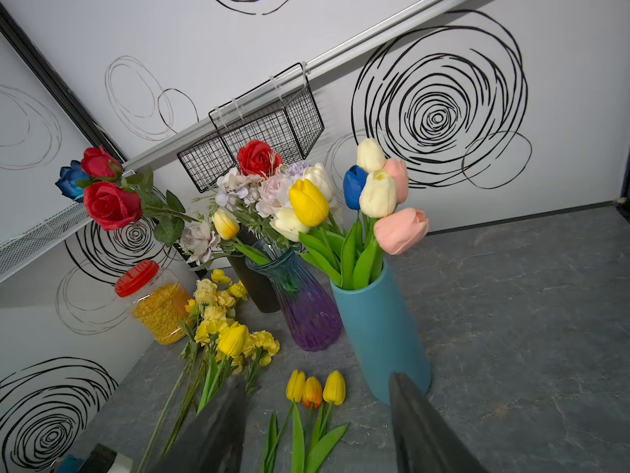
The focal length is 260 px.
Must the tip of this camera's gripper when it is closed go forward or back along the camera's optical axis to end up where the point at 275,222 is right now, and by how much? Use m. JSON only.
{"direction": "forward", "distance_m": 0.192}

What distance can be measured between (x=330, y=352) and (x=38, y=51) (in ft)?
3.370

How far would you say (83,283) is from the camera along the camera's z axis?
28.63 inches

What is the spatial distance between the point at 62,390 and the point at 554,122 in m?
1.215

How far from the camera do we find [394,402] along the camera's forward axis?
0.091 m

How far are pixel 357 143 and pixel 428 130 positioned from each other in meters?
0.154

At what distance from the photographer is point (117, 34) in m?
0.621

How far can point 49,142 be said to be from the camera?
0.712 meters

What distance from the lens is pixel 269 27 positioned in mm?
525

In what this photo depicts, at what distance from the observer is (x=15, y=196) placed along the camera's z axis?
63.9 centimetres

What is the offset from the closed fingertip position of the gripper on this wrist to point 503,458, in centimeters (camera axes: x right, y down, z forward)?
(21.6, 18.8, 20.8)

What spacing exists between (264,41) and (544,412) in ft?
2.374

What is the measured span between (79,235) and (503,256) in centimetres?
104.4

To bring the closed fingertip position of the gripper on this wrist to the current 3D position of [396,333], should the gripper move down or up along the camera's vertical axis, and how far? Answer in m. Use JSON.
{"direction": "down", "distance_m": 0.059}

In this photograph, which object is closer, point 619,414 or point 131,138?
point 619,414

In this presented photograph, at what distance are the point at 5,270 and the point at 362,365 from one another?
0.747 m

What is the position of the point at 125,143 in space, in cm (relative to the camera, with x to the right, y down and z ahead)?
(-58.1, -26.7, 81.5)

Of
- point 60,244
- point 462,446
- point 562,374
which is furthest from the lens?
point 60,244

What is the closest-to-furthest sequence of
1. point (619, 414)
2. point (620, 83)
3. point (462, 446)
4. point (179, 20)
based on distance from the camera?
1. point (462, 446)
2. point (619, 414)
3. point (620, 83)
4. point (179, 20)

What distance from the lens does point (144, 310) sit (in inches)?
26.86

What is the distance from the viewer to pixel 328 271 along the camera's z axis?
300 mm

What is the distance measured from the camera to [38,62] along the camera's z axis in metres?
0.698

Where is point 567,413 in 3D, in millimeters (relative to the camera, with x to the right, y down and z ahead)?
(298, 194, 309)

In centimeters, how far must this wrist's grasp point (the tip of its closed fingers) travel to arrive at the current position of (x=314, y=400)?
38.3

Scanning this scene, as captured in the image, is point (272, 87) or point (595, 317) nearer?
point (595, 317)

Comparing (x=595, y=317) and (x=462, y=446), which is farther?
(x=595, y=317)

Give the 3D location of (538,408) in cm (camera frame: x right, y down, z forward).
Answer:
(27.5, 19.7, 32.2)
